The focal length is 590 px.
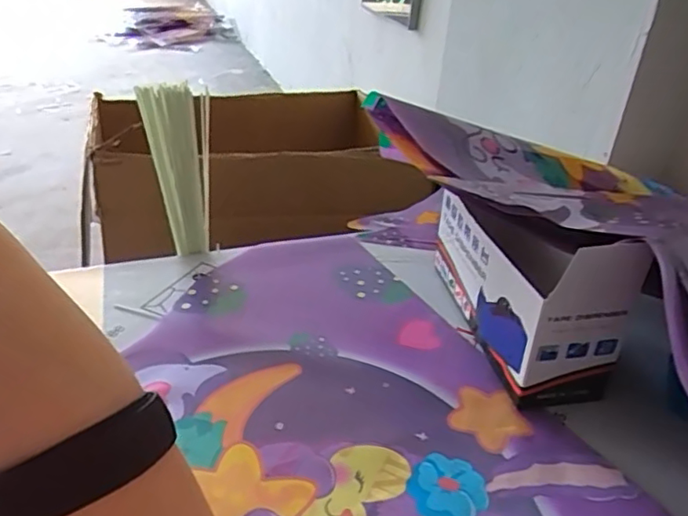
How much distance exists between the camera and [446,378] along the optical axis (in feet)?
1.594

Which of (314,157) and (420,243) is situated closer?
(420,243)

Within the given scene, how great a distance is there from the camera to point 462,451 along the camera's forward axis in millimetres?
426

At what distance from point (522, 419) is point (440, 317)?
5.38 inches

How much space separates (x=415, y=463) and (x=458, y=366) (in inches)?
4.30

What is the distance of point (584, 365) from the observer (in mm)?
450

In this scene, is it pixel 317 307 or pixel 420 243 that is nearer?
pixel 317 307

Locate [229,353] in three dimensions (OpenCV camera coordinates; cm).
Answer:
(-9.8, 8.2, 50.4)

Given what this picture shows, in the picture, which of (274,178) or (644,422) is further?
(274,178)

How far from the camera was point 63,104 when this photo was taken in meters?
2.494

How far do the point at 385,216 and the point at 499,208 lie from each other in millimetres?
261

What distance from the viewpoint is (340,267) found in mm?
625

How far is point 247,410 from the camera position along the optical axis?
0.447m

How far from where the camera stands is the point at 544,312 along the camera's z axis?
413mm

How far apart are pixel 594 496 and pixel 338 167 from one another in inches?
28.21

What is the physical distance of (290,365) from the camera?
49.5 cm

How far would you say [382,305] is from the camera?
22.59 inches

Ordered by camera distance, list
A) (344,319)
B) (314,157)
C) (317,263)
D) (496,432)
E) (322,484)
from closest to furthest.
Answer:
(322,484) < (496,432) < (344,319) < (317,263) < (314,157)

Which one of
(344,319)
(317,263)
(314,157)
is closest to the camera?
(344,319)

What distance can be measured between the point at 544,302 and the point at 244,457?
0.236 meters

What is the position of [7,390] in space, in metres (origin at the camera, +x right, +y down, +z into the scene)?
(-0.113, 0.044, 0.197)

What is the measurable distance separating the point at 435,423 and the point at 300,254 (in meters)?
0.267

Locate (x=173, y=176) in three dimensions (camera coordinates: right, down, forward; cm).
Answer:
(-17.0, -8.2, 58.9)
